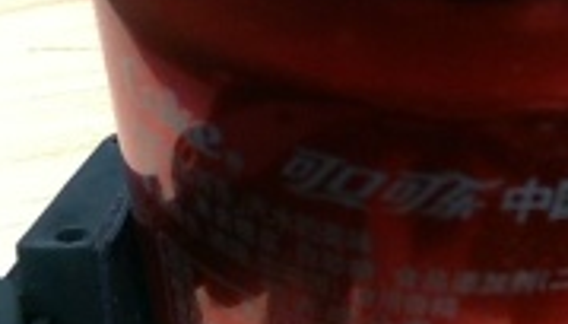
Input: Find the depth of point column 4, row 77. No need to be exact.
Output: 28 cm.
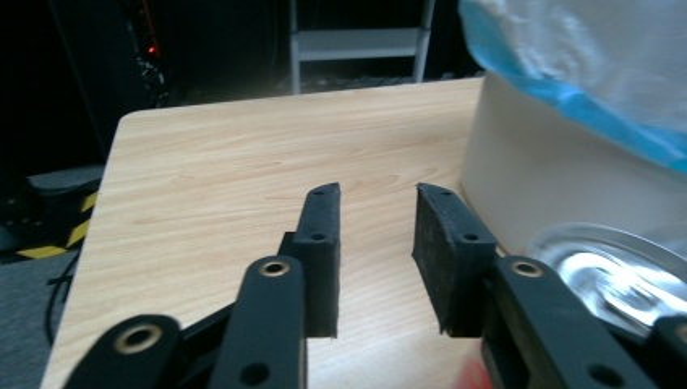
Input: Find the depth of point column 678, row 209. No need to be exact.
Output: 21 cm.
